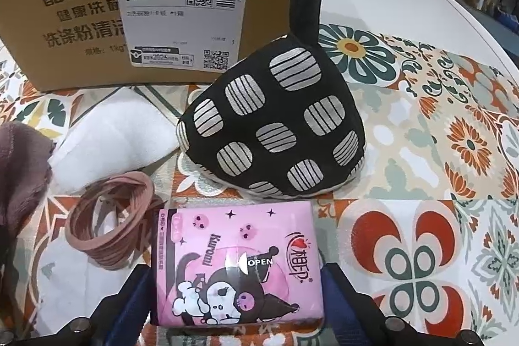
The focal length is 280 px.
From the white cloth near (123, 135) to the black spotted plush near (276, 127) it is 93 millimeters.
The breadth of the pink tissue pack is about 69 millimeters.
